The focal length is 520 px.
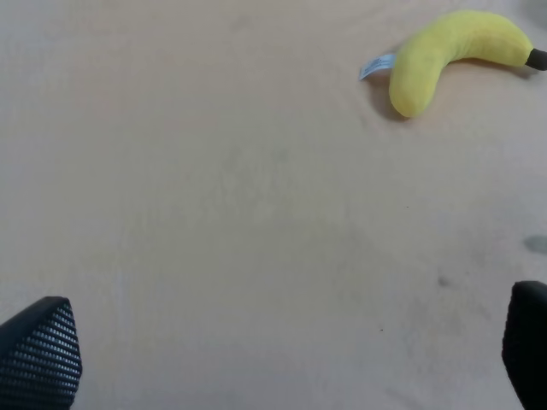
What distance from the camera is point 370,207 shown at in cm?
44.1

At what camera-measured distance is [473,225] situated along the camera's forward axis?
0.434 m

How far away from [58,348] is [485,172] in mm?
428

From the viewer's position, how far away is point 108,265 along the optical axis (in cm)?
40.1

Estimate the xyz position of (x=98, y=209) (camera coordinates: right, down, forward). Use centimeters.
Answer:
(-14.5, 0.3, 42.9)

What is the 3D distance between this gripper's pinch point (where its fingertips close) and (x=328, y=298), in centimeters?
27.8

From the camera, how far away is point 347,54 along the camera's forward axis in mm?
548

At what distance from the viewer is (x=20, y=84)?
50.5cm

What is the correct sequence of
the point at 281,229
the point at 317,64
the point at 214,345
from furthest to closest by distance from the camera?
the point at 317,64 > the point at 281,229 > the point at 214,345

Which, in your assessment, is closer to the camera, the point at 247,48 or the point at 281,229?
the point at 281,229

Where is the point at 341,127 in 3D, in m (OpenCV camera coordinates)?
(0.061, -0.074, 0.490)

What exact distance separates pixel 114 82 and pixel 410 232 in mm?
314

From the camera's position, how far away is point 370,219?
43.3 cm

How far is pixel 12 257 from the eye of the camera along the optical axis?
401 millimetres

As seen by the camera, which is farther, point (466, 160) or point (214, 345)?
point (466, 160)

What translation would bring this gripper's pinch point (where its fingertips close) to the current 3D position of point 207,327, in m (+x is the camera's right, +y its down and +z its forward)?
(-0.053, 0.060, 0.256)

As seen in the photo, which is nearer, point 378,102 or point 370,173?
point 370,173

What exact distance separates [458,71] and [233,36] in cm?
23.7

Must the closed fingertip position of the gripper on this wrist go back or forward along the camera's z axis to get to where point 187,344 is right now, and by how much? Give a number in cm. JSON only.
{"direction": "forward", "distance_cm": 24.9}

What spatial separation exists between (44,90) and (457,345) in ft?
1.400

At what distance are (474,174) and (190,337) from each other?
282 mm

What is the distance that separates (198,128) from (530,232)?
11.80 inches

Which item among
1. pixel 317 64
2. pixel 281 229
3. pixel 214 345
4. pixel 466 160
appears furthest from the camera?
pixel 317 64

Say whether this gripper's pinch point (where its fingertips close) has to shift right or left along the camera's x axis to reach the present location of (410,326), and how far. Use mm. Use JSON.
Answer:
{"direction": "right", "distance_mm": 94}

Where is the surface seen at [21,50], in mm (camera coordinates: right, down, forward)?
(-257, -157, 532)

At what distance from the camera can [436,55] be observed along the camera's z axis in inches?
19.34

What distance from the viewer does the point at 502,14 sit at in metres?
0.599
